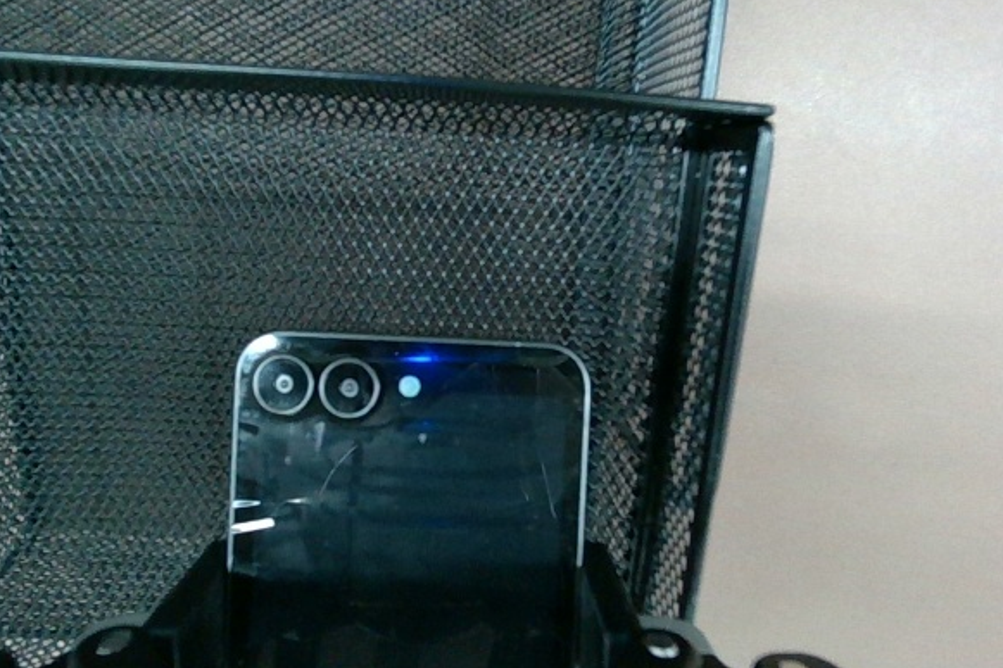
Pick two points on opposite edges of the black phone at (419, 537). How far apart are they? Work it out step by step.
True size: about 7.4 cm
Edge pixels: (230, 529), (582, 545)
Size in pixels = sqrt((582 - 230)^2 + (545 - 529)^2) = 352 px
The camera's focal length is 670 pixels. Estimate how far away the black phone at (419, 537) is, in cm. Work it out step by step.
Distance = focal length * true size / size in pixels = 670 * 7.4 / 352 = 14.1 cm
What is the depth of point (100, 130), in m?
0.26
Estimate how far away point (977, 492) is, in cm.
30.7
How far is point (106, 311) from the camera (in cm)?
27.3
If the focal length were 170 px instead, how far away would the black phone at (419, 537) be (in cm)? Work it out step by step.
Distance = focal length * true size / size in pixels = 170 * 7.4 / 352 = 3.6 cm
